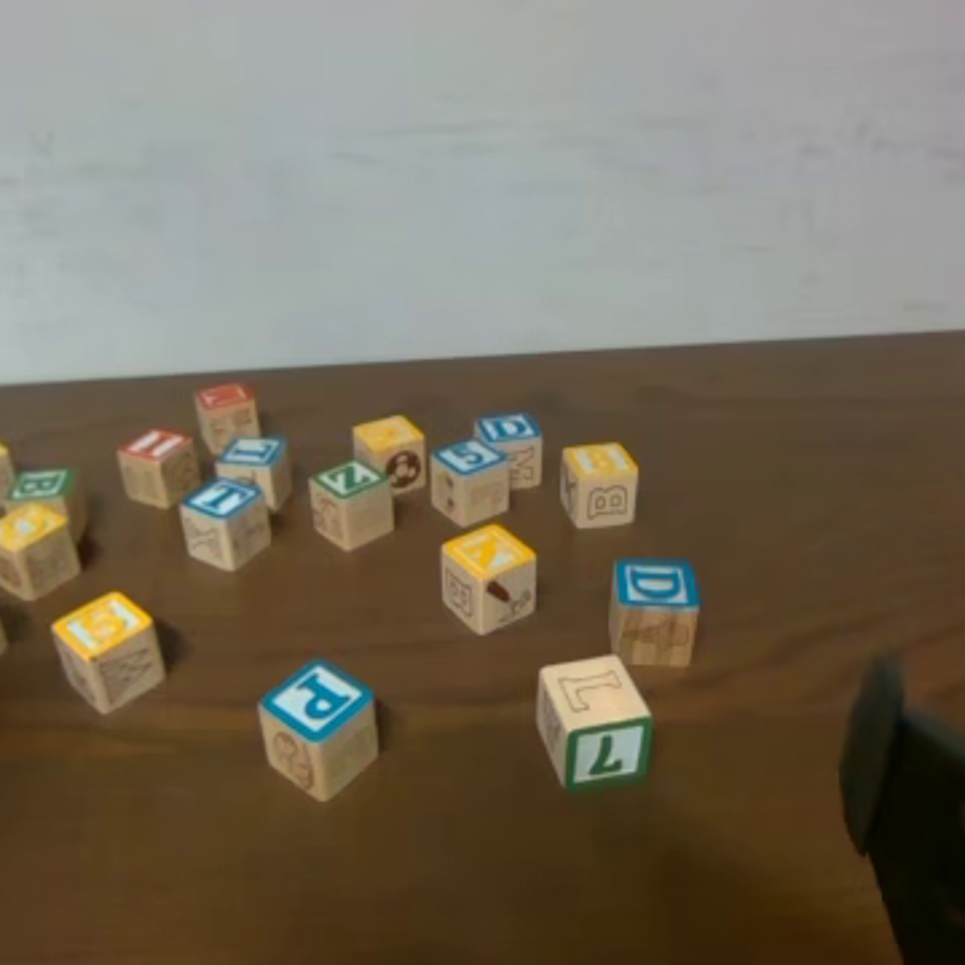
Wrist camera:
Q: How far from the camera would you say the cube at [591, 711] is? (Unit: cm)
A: Looks like 29.0 centimeters.
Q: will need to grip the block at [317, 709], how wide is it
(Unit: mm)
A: Around 44 millimeters across.
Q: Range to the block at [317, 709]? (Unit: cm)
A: Approximately 29.5 centimeters.
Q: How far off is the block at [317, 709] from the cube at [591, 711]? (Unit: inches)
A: Around 3.6 inches, point to point.
